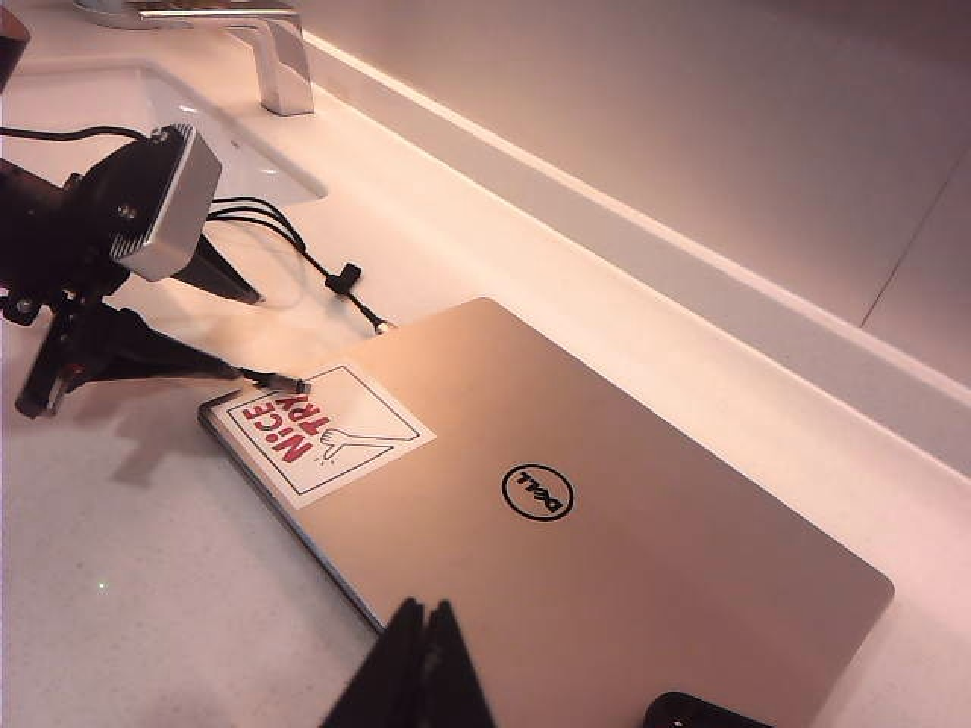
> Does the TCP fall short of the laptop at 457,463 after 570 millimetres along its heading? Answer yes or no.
No
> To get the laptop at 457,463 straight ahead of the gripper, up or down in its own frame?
Down
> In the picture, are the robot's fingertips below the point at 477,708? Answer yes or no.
No
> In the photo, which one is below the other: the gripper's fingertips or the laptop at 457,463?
The gripper's fingertips
